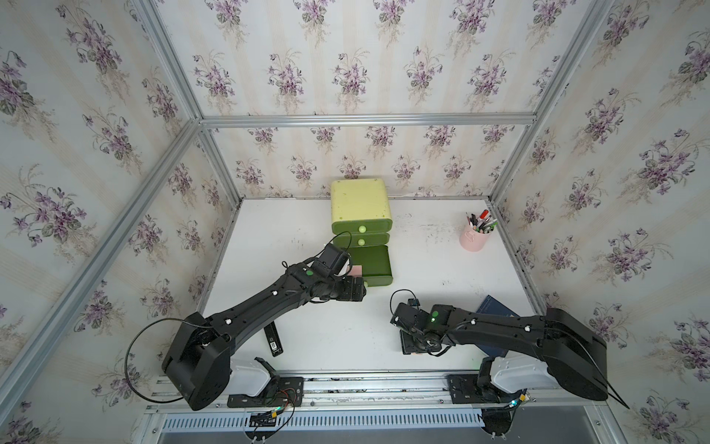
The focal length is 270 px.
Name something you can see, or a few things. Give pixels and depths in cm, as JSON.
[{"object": "pens in cup", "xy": [484, 223], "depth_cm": 101.2}]
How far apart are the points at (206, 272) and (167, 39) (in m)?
0.763
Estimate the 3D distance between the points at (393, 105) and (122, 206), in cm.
85.3
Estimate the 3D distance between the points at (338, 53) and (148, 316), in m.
0.945
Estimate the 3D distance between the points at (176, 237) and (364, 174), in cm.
73.6
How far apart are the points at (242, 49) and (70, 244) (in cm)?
66.7
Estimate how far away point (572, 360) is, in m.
0.416
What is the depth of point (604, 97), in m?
0.750
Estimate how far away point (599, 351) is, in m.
0.449
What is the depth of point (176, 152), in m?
0.809
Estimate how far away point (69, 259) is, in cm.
54.6
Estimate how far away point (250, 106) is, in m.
0.939
